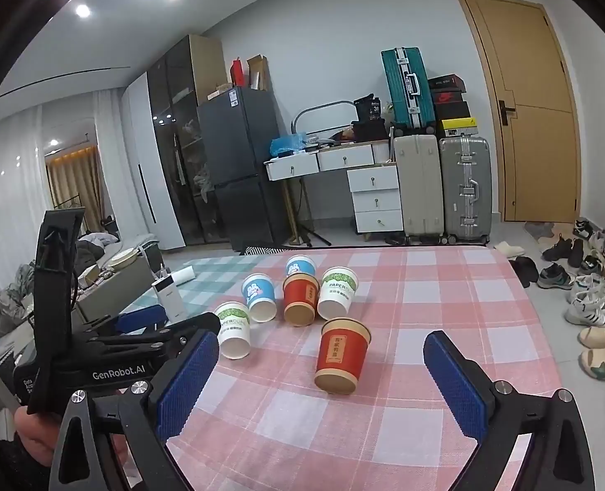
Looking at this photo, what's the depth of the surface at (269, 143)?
6.9 ft

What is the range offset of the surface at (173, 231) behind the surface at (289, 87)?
2.5 ft

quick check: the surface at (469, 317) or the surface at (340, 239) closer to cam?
the surface at (469, 317)

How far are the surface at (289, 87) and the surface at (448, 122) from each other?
4.8 ft

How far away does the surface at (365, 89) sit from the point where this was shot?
5.9 ft

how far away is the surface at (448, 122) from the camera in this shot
4.2 ft

